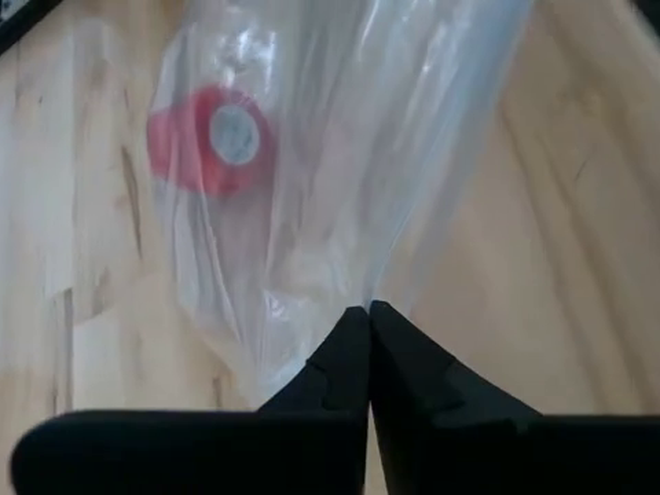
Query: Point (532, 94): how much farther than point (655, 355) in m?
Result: 0.048 m
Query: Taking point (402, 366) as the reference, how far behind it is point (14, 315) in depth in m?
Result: 0.277 m
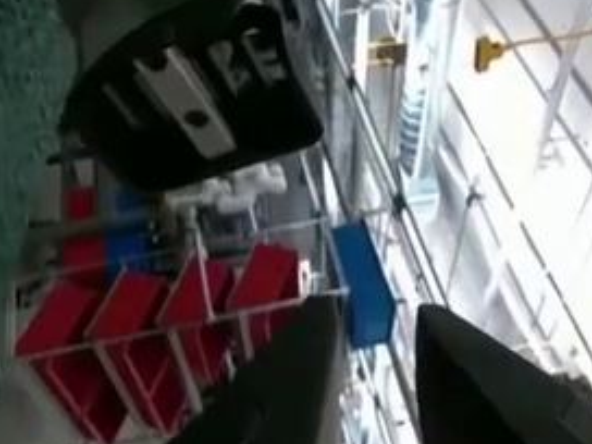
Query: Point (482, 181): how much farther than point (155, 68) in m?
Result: 4.370 m
